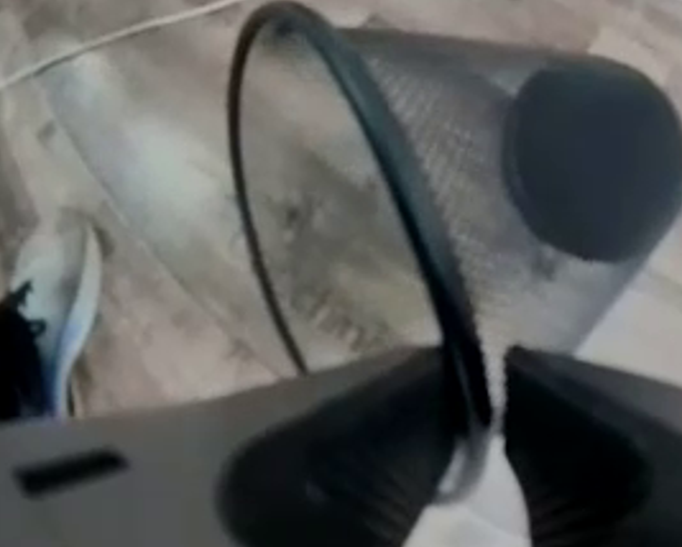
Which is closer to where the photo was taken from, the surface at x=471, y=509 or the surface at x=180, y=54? surface at x=471, y=509
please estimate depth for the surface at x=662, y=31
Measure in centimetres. 33.8
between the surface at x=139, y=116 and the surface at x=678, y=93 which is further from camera surface at x=139, y=116
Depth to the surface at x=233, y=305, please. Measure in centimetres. 42.3
